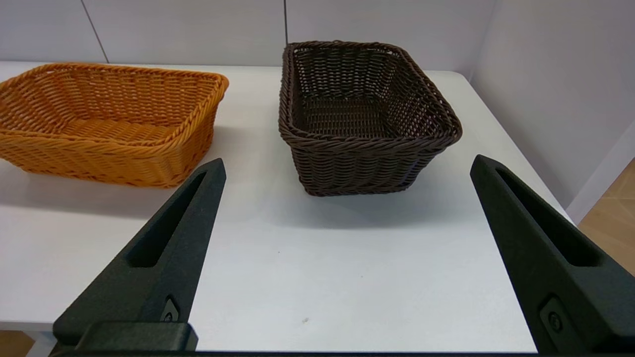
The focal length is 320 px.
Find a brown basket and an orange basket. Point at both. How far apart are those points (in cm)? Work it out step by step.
Brown basket: at (364, 118), depth ≈ 52.9 cm
Orange basket: at (109, 124), depth ≈ 50.4 cm
Gap in the image plane ≈ 40.7 cm
Depth gap = 52.9 - 50.4 = 2.5 cm
Straight-line distance = sqrt(gap in the image plane^2 + depth gap^2) = sqrt(40.7^2 + 2.5^2) = 40.8 cm
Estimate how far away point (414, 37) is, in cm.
66.7
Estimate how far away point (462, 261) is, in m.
0.320
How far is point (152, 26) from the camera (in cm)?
66.5
